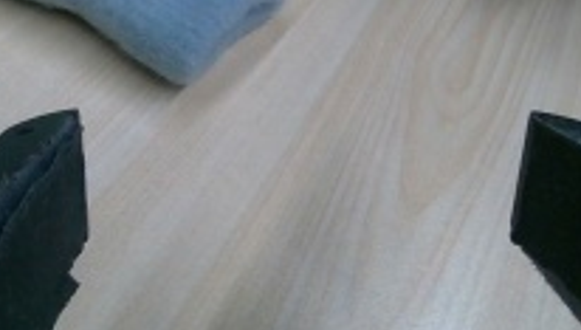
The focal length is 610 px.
Input: For this image, determine the depth of the surface at x=517, y=294. I need it in inches. Leave out the unit.
Output: 6.4
Input: Find the distance between the surface at x=362, y=100 and the camera. I need it in inches. Leave out the unit.
Output: 7.2
Input: For this image, determine the depth of the surface at x=297, y=12. I need it in inches. Leave out the unit.
Output: 7.7
Input: Say the depth of the surface at x=356, y=294. I need it in inches. Leave out the unit.
Output: 5.8
Input: How far does the camera sit from the surface at x=164, y=255? I need it in inches. Leave out the unit.
Output: 5.4
Input: Depth to the surface at x=322, y=215, please. I need it in inches. Leave out the unit.
Output: 6.2
Input: From where this photo was taken, how far away is the surface at x=317, y=277? I need it in inches. Leave out the unit.
Output: 5.8
